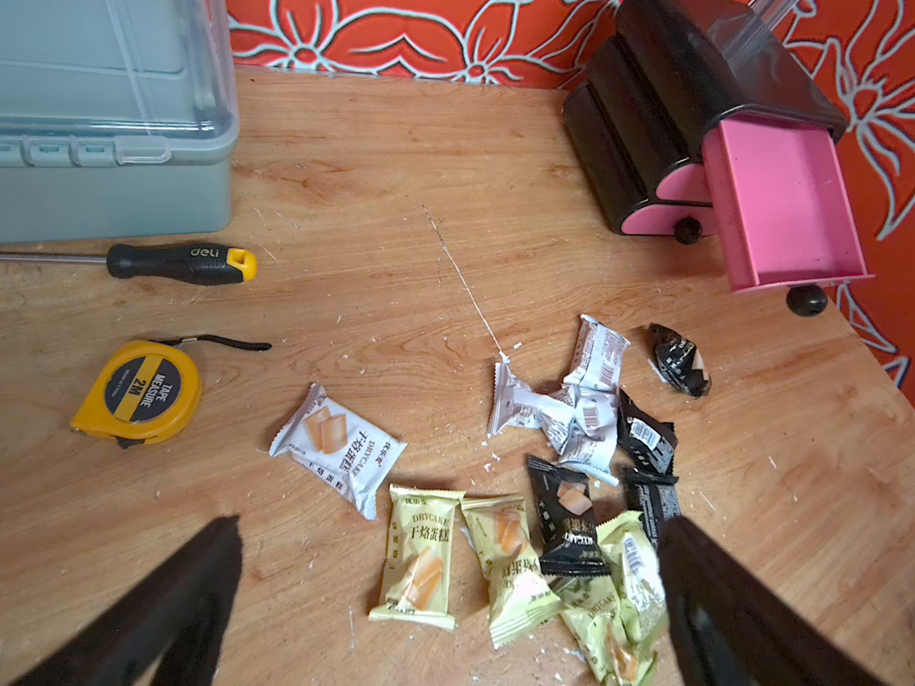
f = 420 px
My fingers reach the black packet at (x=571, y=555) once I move 9.0 centimetres to the right, 20.1 centimetres down and 12.7 centimetres forward.
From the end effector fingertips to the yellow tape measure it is 25.9 centimetres.
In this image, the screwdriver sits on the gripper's left.
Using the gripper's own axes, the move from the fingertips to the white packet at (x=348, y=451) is 6.7 centimetres to the left, 13.6 centimetres down and 15.5 centimetres forward.
